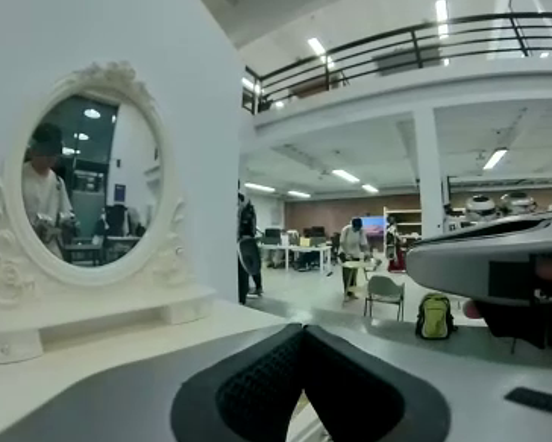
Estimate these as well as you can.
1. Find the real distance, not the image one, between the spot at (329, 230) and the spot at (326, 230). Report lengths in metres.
It's about 0.071 m.
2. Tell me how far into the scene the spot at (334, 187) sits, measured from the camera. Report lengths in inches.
About 190.1 in.
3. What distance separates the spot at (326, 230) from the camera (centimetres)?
It's roughly 506.1 cm from the lens.
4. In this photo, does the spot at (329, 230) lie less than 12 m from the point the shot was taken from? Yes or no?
yes
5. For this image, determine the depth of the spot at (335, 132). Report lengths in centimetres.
Approximately 301.1 cm.
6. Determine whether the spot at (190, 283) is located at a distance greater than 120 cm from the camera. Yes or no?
no
